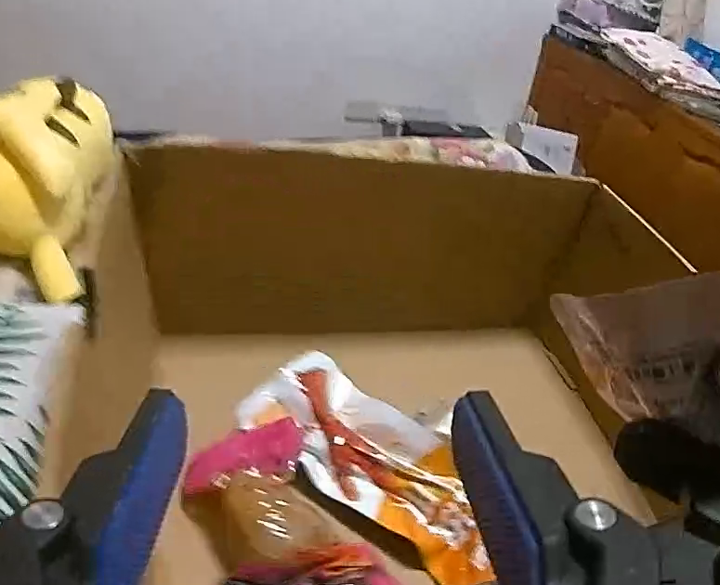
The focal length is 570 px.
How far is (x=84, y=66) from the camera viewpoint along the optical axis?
164.9cm

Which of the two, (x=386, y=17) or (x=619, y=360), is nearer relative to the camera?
(x=619, y=360)

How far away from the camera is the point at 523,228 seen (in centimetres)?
36.4

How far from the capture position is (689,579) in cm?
6.7

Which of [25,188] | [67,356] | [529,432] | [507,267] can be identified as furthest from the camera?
[25,188]

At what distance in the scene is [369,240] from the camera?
340mm

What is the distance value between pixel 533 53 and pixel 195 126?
1.361 m

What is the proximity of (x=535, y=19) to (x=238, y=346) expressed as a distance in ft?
6.990

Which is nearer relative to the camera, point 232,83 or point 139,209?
point 139,209

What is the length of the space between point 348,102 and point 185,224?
1.860 metres

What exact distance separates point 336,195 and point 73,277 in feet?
1.872

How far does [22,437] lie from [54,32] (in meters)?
1.780

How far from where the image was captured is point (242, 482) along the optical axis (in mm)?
239

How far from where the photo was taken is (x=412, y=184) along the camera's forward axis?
324 millimetres

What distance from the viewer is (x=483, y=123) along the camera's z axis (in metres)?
2.249

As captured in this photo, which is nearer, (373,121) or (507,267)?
(507,267)

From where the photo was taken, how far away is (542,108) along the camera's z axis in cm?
213.0

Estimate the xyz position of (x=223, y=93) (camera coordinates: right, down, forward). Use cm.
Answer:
(-47.4, -69.5, 187.1)

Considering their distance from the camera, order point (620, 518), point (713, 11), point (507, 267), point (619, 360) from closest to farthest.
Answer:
1. point (620, 518)
2. point (619, 360)
3. point (507, 267)
4. point (713, 11)

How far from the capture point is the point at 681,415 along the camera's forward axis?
0.103 meters

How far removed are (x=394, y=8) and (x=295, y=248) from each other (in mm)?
1808

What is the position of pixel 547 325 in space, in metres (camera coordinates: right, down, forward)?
(0.138, 0.025, 0.406)

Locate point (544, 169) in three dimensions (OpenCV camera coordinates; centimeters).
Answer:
(47.4, -30.7, 137.8)
